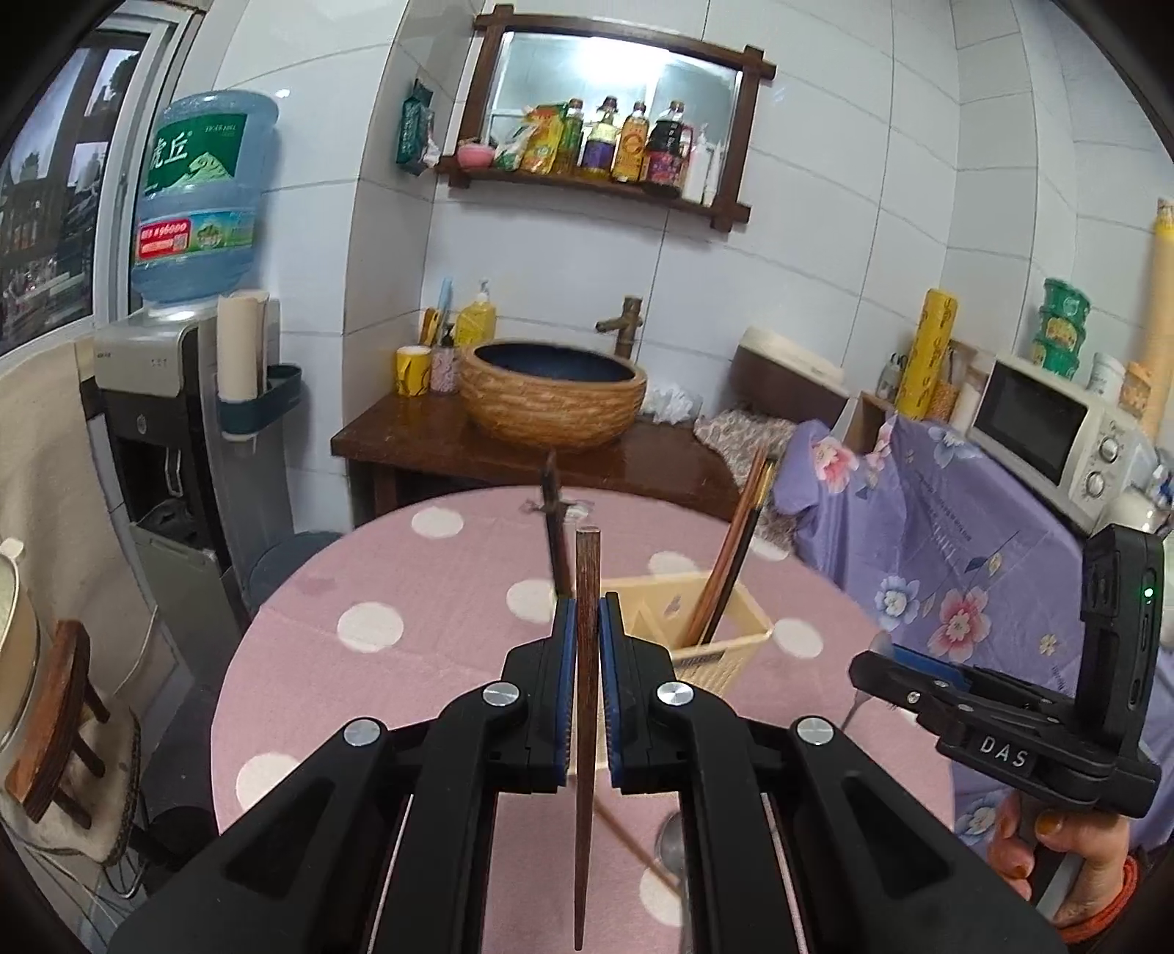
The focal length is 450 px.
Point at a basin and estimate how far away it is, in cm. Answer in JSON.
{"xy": [532, 392], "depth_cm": 73.1}
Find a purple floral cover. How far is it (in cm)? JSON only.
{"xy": [968, 571], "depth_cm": 64.3}
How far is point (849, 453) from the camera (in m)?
0.786
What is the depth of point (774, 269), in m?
0.998
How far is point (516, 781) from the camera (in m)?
0.063
